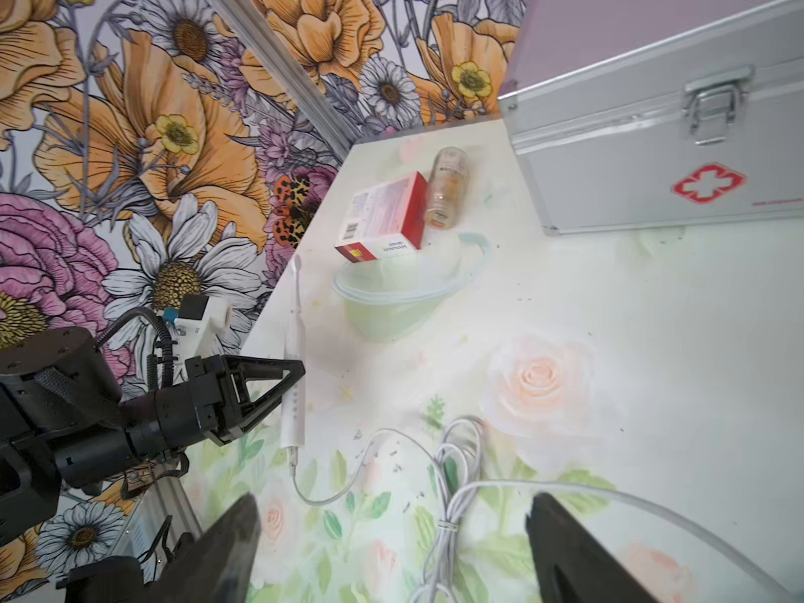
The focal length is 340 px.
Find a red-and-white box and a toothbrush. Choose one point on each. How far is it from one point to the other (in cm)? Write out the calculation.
Red-and-white box: pixel (381, 231), depth: about 47.8 cm
Toothbrush: pixel (294, 396), depth: about 36.1 cm
Gap across the image: about 21.1 cm
Depth gap = 47.8 - 36.1 = 11.7 cm
Distance = sqrt(gap across the image^2 + depth gap^2) = sqrt(21.1^2 + 11.7^2) = 24.1 cm
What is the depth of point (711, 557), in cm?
21.5
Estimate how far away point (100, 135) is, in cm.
50.9
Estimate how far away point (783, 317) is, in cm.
24.1
